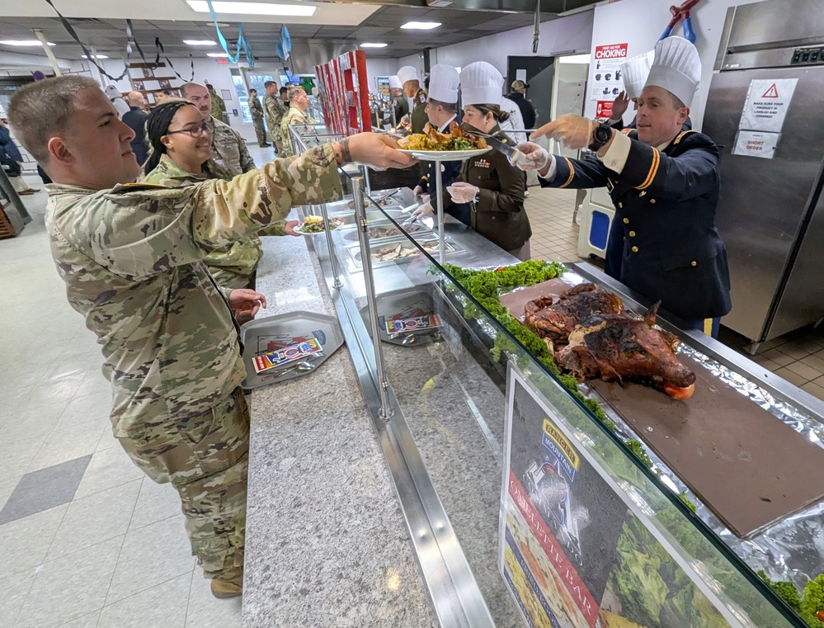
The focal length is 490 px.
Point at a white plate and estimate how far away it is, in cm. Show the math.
Location: (445, 154)
Endpoints: (401, 152), (492, 148)
Size in the image = sqrt((492 - 401)^2 + (152 - 148)^2) = 91 px
Physical size ≈ 25.1 cm
Distance from the camera = focal length * physical size / size in the image = 490 * 25.1 / 91 = 135.2 cm
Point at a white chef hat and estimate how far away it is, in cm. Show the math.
Location: (675, 68)
Endpoints: (669, 37), (687, 106)
Size in the image = sqrt((687 - 669)^2 + (106 - 37)^2) = 71 px
Physical size ≈ 21.4 cm
Distance from the camera = focal length * physical size / size in the image = 490 * 21.4 / 71 = 147.7 cm
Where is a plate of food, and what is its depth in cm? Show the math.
Location: (443, 144)
Endpoints: (397, 143), (491, 147)
Size in the image = sqrt((491 - 397)^2 + (147 - 143)^2) = 94 px
Physical size ≈ 28.1 cm
Distance from the camera = focal length * physical size / size in the image = 490 * 28.1 / 94 = 146.5 cm
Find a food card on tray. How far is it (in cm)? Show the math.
Location: (286, 355)
Endpoints: (254, 365), (320, 344)
Size in the image = sqrt((320 - 254)^2 + (365 - 344)^2) = 69 px
Physical size ≈ 23.3 cm
Distance from the camera = focal length * physical size / size in the image = 490 * 23.3 / 69 = 165.5 cm
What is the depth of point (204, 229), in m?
1.010
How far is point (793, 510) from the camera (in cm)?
88.2
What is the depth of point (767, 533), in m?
0.861
